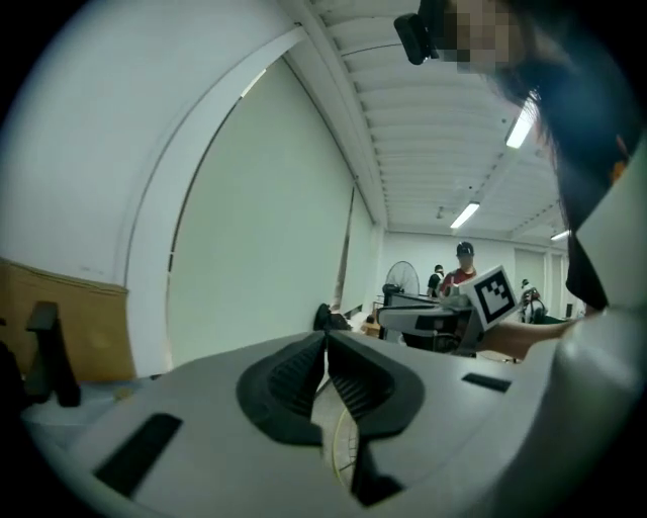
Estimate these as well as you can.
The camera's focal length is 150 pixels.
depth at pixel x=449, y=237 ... 139.1 inches
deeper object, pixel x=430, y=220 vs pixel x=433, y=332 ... pixel x=430, y=220
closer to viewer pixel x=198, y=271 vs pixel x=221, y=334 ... pixel x=198, y=271
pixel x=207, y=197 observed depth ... 18.7 inches
